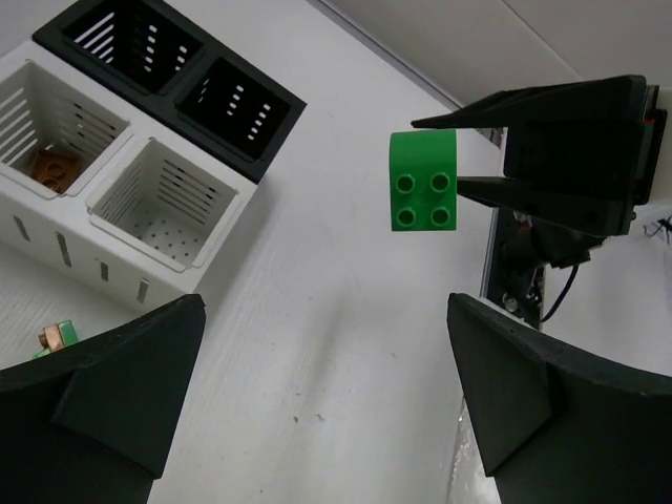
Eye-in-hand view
Question: Stitching this image onto the right end of a panorama, would the orange-brown brick @ (x=51, y=171) sit nearer the stitch line than the far edge?
A. yes B. no
Answer: A.

Question: If the image were flipped top to bottom before planning, on which side, left or right, would the orange-brown brick @ (x=51, y=171) appear?
A. left B. right
Answer: A.

